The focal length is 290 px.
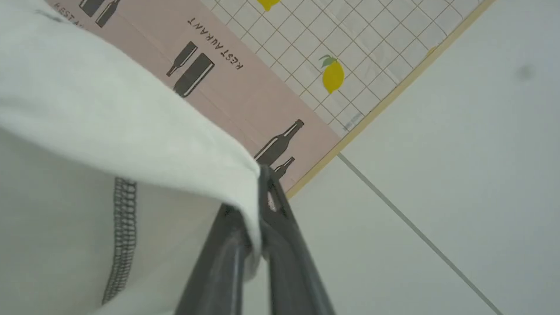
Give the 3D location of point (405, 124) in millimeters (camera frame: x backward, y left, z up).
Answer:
(-885, -365, 97)

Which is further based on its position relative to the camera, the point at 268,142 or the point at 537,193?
the point at 537,193

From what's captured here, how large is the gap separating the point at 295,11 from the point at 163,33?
12.48 inches

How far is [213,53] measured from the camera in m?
0.664

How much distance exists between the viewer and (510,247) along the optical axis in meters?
0.951

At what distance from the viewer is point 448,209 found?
0.930 meters

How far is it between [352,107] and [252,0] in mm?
341

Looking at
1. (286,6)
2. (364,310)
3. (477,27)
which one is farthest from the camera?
(364,310)

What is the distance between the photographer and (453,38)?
2.203ft

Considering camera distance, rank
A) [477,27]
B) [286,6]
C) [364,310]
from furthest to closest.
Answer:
[364,310] > [477,27] > [286,6]

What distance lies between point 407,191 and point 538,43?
0.541 metres

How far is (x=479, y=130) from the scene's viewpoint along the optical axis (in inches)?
35.02

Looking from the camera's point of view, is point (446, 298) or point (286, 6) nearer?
point (286, 6)

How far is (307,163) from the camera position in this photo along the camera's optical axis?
0.714 metres

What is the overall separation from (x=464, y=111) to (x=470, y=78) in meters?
0.096

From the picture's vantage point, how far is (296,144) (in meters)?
0.707

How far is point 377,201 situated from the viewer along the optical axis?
3.018 ft

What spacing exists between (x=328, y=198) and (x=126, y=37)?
72.0 cm

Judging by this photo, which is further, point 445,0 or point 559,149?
point 559,149

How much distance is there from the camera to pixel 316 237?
930 mm

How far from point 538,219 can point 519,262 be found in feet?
0.474

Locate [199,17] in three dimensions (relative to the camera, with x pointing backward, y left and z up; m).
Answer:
(-0.649, 0.191, 0.332)

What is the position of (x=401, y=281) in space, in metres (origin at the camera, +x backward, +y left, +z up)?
(-0.962, -0.376, -0.388)
